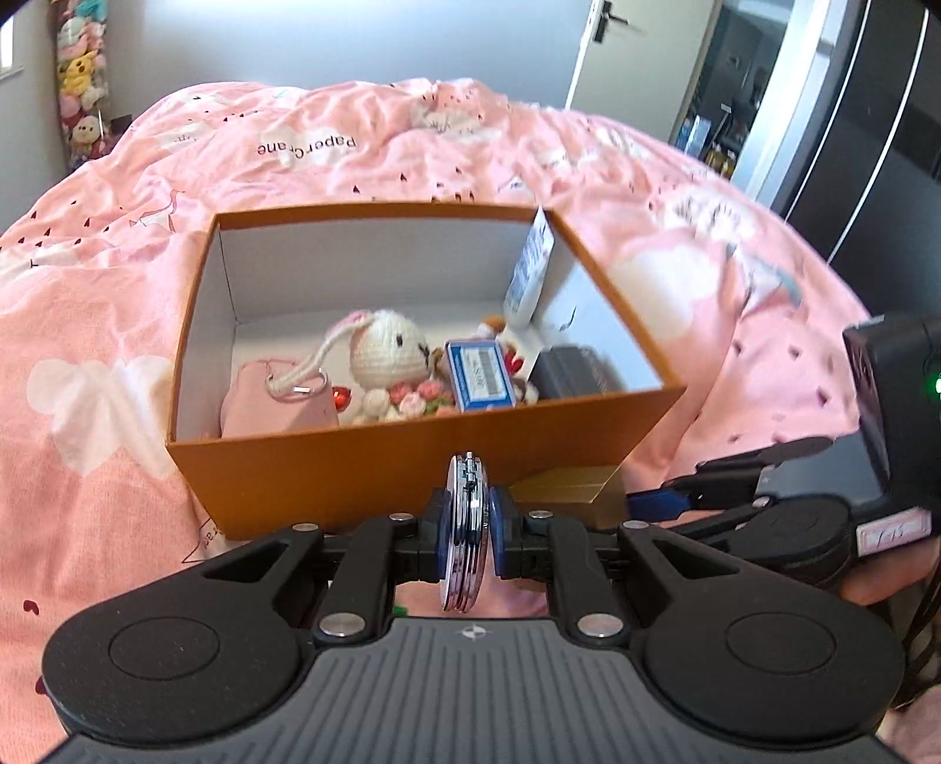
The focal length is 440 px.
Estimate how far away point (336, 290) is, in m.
0.378
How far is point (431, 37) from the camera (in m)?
1.558
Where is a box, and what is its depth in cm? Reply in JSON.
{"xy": [279, 274], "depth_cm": 34.4}
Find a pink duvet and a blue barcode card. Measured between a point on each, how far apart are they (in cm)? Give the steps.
Pink duvet: at (746, 311), depth ≈ 37.8 cm
Blue barcode card: at (481, 383), depth ≈ 28.9 cm
Gap in the image plane ≈ 28.2 cm
Depth gap = 37.8 − 28.9 = 8.9 cm
Distance = √(gap in the image plane² + depth gap²) = √(28.2² + 8.9²) = 29.6 cm
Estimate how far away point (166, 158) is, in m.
0.526
